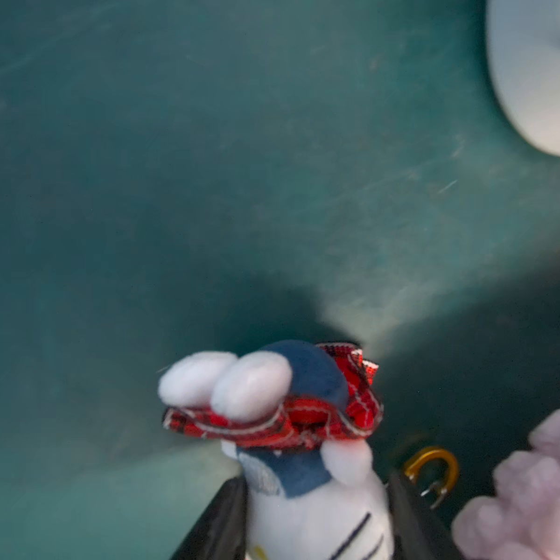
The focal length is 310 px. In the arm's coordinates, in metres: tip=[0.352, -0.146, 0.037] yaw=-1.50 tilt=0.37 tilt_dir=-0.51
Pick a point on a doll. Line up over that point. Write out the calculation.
Doll: at (312, 523)
Spot straight below the gripper: (320, 477)
Gap right in the image: about -0.006 m
Gap up in the image: about 0.002 m
Image right, in the arm's axes = (cos(yaw), sin(yaw)) = (cos(-1.50), sin(-1.50)) = (0.071, -0.997)
Image up, in the arm's axes = (-sin(yaw), cos(yaw)) = (0.997, 0.071)
Move = gap right * image right + gap up * image up = -0.006 * (0.071, -0.997) + 0.002 * (0.997, 0.071) = (0.002, 0.006) m
Goal = tip + move = (0.352, -0.146) + (0.002, 0.006) = (0.354, -0.140) m
Distance to move = sqrt(0.002^2 + 0.006^2) = 0.006 m
Lined up already (within 0.02 m)? 0.006 < 0.02, so yes
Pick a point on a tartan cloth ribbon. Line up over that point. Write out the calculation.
Tartan cloth ribbon: at (299, 427)
Spot straight below the gripper: (320, 477)
Gap right in the image: about -0.007 m
Gap up in the image: about 0.022 m
Image right, in the arm's axes = (cos(yaw), sin(yaw)) = (cos(-1.50), sin(-1.50)) = (0.071, -0.997)
Image up, in the arm's axes = (-sin(yaw), cos(yaw)) = (0.997, 0.071)
Move = gap right * image right + gap up * image up = -0.007 * (0.071, -0.997) + 0.022 * (0.997, 0.071) = (0.021, 0.009) m
Goal = tip + move = (0.352, -0.146) + (0.021, 0.009) = (0.373, -0.137) m
Distance to move = sqrt(0.021^2 + 0.009^2) = 0.023 m
Lined up already (within 0.02 m)? 0.023 >= 0.02, so no
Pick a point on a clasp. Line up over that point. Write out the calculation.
Clasp: at (434, 465)
Spot straight below the gripper: (320, 477)
Gap right in the image: about 0.054 m
Gap up in the image: about -0.020 m (measured in the arm's xy plane; from this camera angle, the point appears above the landing spot)
Image right, in the arm's axes = (cos(yaw), sin(yaw)) = (cos(-1.50), sin(-1.50)) = (0.071, -0.997)
Image up, in the arm's axes = (-sin(yaw), cos(yaw)) = (0.997, 0.071)
Move = gap right * image right + gap up * image up = 0.054 * (0.071, -0.997) + (-0.020) * (0.997, 0.071) = (-0.016, -0.055) m
Goal = tip + move = (0.352, -0.146) + (-0.016, -0.055) = (0.336, -0.201) m
Distance to move = sqrt((-0.016)^2 + (-0.055)^2) = 0.057 m
Lined up already (within 0.02 m)? 0.057 >= 0.02, so no
